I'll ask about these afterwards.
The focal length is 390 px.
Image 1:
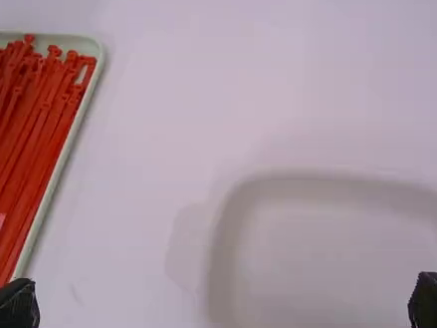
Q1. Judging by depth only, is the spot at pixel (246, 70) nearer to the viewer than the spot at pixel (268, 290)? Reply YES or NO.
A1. NO

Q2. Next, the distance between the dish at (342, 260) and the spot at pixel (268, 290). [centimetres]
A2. 5.9 centimeters

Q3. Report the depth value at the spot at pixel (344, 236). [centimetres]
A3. 29.5 centimeters

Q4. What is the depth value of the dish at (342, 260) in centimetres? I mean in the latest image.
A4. 28.8 centimeters

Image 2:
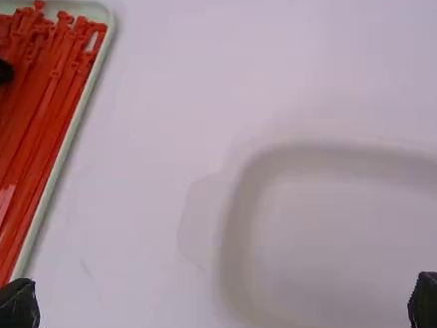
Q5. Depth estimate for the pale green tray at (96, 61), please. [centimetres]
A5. 36.7 centimeters

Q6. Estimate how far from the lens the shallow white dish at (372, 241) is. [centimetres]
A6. 27.2 centimeters

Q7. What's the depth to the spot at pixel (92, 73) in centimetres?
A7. 36.3 centimeters

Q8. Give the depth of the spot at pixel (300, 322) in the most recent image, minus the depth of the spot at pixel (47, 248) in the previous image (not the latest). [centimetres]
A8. -7.2 centimeters

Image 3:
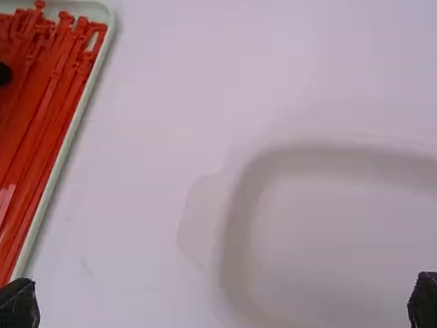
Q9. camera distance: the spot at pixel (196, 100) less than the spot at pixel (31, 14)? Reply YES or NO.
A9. YES

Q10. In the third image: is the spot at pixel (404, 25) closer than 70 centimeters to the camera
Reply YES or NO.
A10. YES

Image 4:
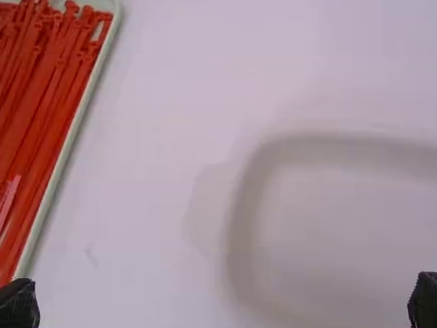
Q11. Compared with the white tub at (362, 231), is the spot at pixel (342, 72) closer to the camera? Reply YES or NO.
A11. NO

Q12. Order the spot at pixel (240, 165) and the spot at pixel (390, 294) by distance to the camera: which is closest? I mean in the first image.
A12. the spot at pixel (390, 294)

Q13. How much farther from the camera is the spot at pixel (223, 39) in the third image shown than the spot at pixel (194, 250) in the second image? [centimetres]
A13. 11.0 centimeters

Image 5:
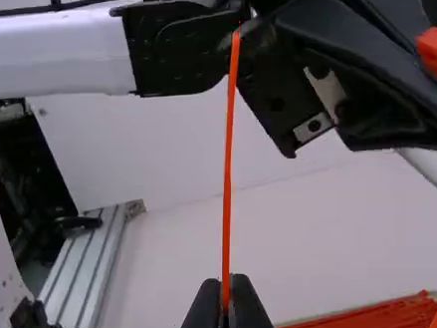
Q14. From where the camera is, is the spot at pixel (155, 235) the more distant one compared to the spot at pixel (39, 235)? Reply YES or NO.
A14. NO

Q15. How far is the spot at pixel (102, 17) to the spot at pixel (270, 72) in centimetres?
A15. 13.5 centimeters

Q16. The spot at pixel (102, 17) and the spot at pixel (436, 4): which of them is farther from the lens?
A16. the spot at pixel (102, 17)

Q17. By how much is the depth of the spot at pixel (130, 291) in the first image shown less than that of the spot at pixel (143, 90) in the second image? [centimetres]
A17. 5.2 centimeters

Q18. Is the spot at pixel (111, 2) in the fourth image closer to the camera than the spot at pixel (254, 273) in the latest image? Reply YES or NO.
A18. YES

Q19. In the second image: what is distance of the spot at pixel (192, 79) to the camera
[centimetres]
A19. 35.4 centimeters

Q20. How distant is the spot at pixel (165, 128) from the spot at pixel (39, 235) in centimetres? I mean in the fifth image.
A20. 162.8 centimeters

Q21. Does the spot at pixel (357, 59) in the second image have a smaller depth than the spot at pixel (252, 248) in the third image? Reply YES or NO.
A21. NO

